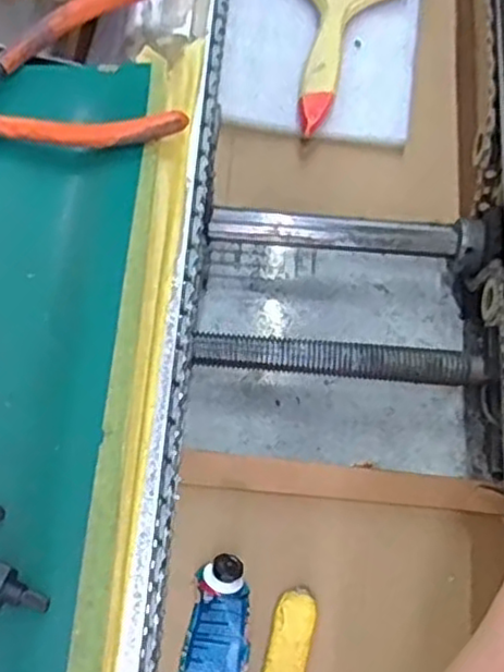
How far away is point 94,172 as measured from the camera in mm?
369

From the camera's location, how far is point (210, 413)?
43.1cm

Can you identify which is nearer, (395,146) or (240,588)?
(240,588)

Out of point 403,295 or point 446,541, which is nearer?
point 446,541

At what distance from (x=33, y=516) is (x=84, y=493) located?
23 mm

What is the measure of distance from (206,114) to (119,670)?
28.8 centimetres

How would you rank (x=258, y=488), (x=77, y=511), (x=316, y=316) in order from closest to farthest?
(x=77, y=511) → (x=258, y=488) → (x=316, y=316)

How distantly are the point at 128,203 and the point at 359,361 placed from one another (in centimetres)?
15.4

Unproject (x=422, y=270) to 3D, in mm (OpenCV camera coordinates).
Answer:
(112, -38, 493)

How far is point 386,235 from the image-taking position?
1.507ft

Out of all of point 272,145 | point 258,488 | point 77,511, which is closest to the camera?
point 77,511

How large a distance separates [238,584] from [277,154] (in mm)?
307

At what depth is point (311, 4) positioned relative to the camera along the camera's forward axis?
0.58 meters

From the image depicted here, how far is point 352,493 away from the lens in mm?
399

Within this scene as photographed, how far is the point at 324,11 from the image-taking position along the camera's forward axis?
57.6cm

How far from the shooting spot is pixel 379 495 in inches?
15.65

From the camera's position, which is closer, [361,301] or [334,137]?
[361,301]

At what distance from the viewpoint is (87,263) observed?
0.34 metres

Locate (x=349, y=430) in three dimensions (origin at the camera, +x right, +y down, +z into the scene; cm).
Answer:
(6.0, 6.0, 43.1)

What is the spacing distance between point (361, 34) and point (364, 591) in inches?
16.18

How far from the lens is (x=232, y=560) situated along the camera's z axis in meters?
0.36

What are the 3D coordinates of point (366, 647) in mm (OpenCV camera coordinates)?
(63, 169, 359)

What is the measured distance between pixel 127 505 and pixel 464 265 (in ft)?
0.90
